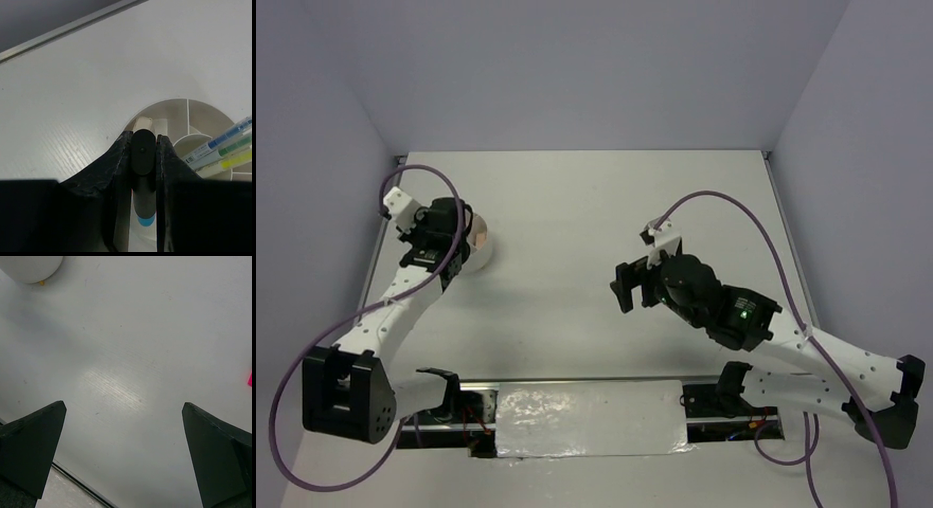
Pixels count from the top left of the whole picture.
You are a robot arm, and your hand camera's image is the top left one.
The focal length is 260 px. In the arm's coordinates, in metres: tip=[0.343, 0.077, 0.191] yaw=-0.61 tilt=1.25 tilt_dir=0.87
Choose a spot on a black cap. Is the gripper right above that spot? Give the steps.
Black cap: pixel (142, 160)
Going straight down, the gripper lands at: (109, 174)
Offset right in the picture ≈ -0.009 m (as if seen from straight overhead; perspective puts the point's pixel right of the landing spot)
Offset up in the picture ≈ -0.017 m (as if seen from straight overhead; perspective puts the point's pixel above the landing spot)
Picture right, in the arm's axes = (cos(yaw), sin(yaw)) = (cos(-0.61), sin(-0.61)) = (0.820, -0.573)
Picture up, in the arm's axes = (-sin(yaw), cos(yaw)) = (0.573, 0.820)
Move = offset right × picture right + offset up × picture up = -0.009 × (0.820, -0.573) + (-0.017) × (0.573, 0.820) = (-0.017, -0.009) m
New position = tip + move = (0.343, 0.077) + (-0.017, -0.009) = (0.326, 0.068) m
Length of the move = √((-0.017)² + (-0.009)²) = 0.019 m
Lined up (within 0.02 m)? 0.019 < 0.02, so yes
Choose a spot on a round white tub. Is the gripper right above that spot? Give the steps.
Round white tub: pixel (208, 106)
Going straight down, the gripper lands at: (109, 174)
Offset right in the picture ≈ 0.087 m
Offset up in the picture ≈ 0.063 m
Picture right, in the arm's axes = (cos(yaw), sin(yaw)) = (cos(-0.61), sin(-0.61)) = (0.820, -0.573)
Picture up, in the arm's axes = (-sin(yaw), cos(yaw)) = (0.573, 0.820)
Move = offset right × picture right + offset up × picture up = 0.087 × (0.820, -0.573) + 0.063 × (0.573, 0.820) = (0.107, 0.002) m
New position = tip + move = (0.343, 0.077) + (0.107, 0.002) = (0.450, 0.079) m
Length of the move = √(0.107² + 0.002²) = 0.107 m
Lined up (within 0.02 m)? 0.107 ≥ 0.02, so no
